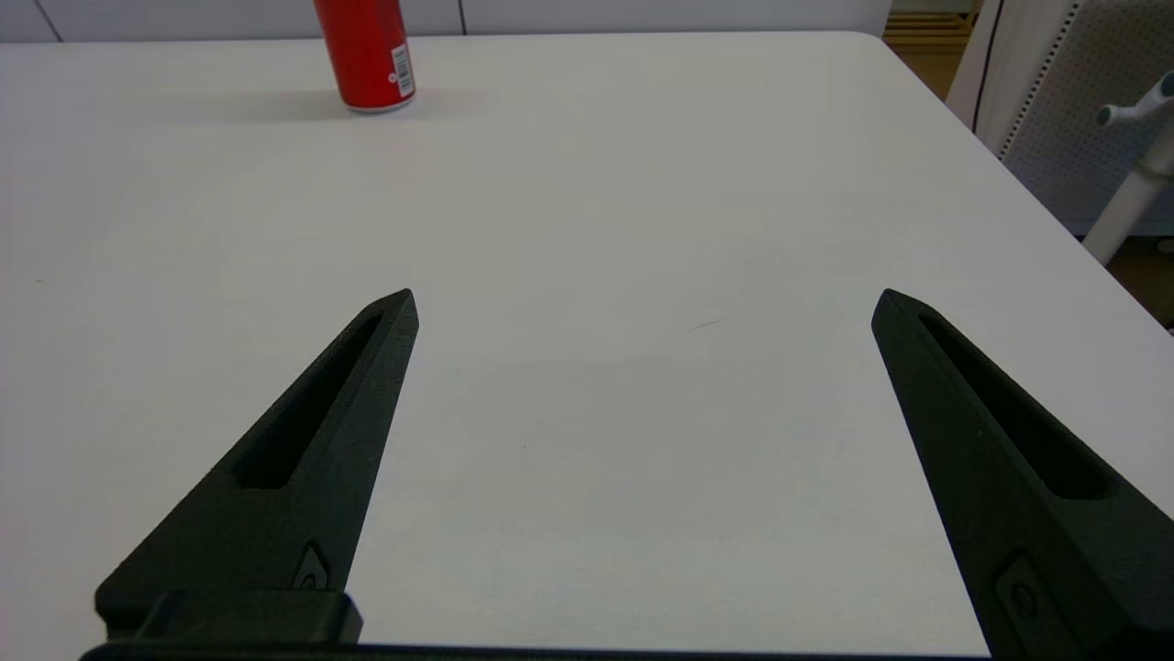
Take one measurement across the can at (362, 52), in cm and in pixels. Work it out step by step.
Physical size ≈ 5.9 cm
Edges: (330, 59), (407, 44)
Apparent size = √((407 - 330)² + (59 - 44)²) = 78 px
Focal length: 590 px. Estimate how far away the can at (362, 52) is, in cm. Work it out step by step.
Depth = focal length · physical size / apparent size = 590 · 5.9 / 78 = 44.6 cm
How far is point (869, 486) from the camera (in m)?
0.247
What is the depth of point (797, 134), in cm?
46.0
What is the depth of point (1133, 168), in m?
1.090
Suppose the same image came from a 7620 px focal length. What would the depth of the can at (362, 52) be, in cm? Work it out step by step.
Depth = focal length · physical size / apparent size = 7620 · 5.9 / 78 = 576.4 cm
